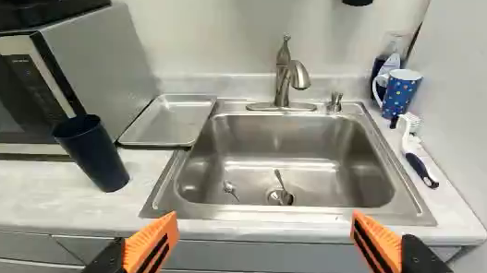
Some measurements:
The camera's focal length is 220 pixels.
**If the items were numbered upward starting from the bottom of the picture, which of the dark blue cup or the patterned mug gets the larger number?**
the patterned mug

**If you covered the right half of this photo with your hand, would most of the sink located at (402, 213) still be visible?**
no

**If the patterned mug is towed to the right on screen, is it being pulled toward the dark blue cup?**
no

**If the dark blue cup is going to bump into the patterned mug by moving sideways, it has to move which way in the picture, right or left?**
right

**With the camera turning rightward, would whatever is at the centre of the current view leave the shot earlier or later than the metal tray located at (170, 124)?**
later

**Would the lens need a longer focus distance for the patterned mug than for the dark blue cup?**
yes

